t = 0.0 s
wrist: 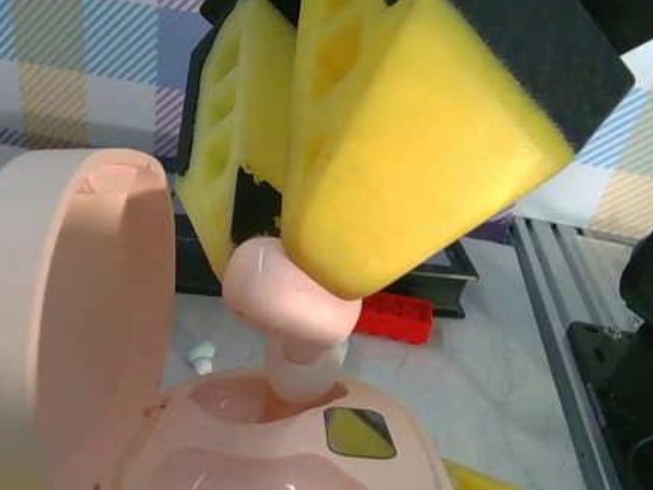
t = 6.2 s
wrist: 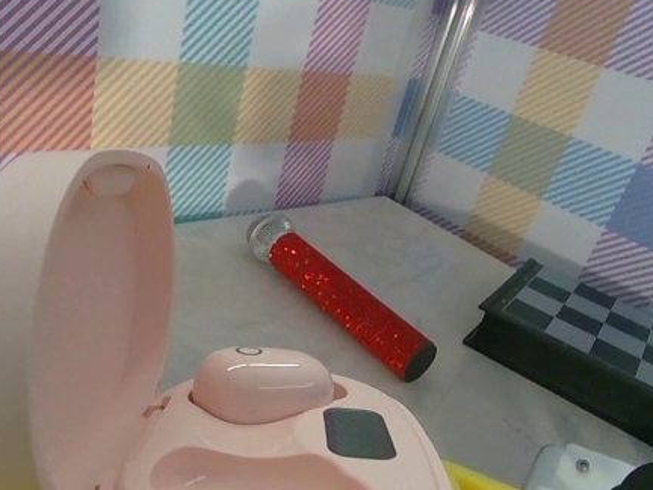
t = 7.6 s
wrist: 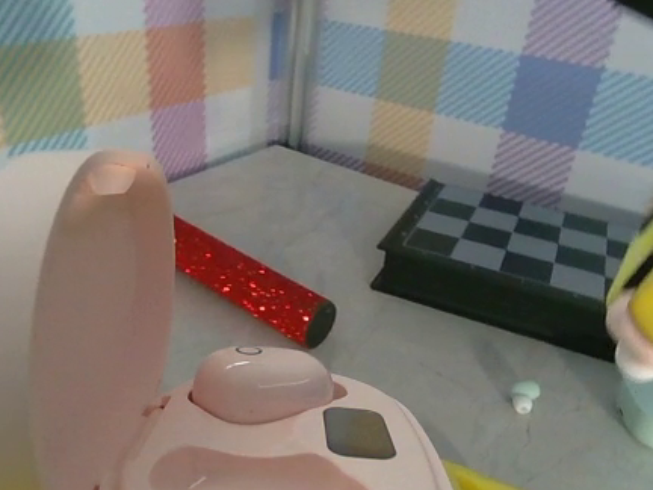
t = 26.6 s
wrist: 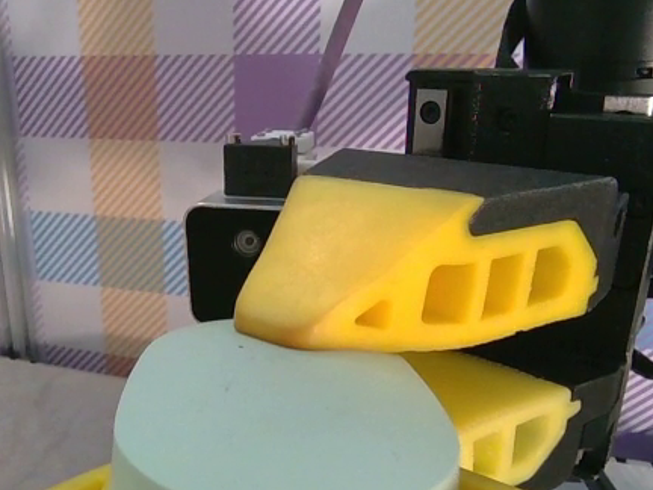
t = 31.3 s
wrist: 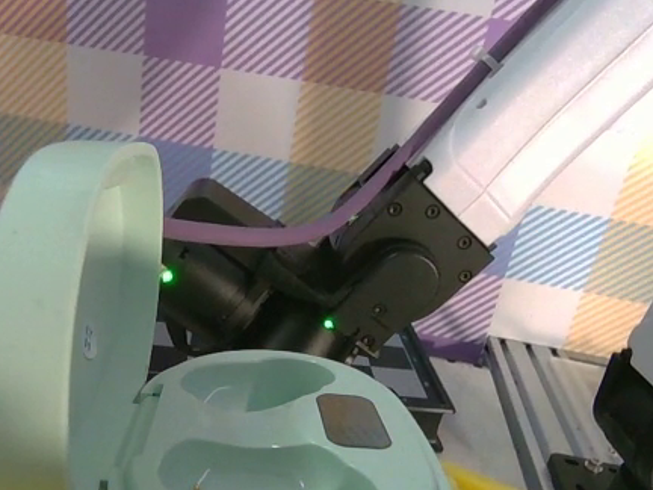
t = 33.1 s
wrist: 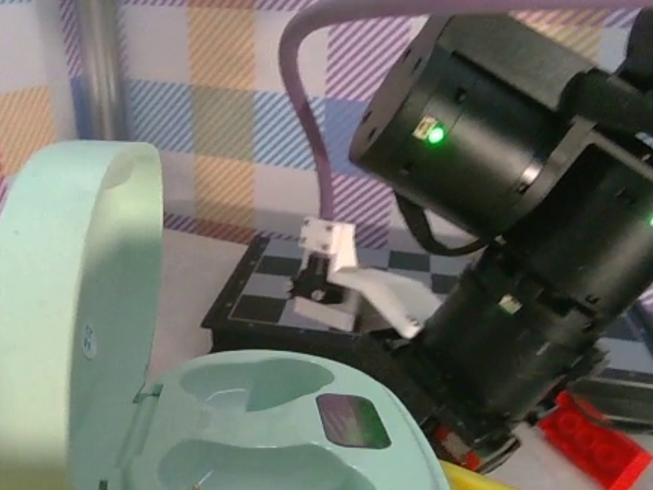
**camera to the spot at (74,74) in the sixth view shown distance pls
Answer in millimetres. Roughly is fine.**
~722 mm

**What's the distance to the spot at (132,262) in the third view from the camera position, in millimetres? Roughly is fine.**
~88 mm

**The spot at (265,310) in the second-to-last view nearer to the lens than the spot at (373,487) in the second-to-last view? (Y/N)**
N

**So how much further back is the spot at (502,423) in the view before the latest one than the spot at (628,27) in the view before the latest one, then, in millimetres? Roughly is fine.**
~296 mm

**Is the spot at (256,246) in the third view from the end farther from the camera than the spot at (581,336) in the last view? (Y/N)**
N

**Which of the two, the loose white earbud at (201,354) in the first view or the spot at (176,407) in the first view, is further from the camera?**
the loose white earbud at (201,354) in the first view

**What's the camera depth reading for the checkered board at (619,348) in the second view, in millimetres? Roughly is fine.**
~555 mm

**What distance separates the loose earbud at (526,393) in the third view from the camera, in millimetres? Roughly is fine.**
~407 mm

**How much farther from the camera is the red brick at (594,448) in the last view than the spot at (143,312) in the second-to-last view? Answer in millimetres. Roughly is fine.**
297 mm

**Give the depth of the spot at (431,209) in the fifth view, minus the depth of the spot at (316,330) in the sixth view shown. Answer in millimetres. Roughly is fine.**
-186 mm

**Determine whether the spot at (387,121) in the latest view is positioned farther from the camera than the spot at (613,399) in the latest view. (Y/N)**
N

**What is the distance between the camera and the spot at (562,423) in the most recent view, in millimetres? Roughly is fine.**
~413 mm

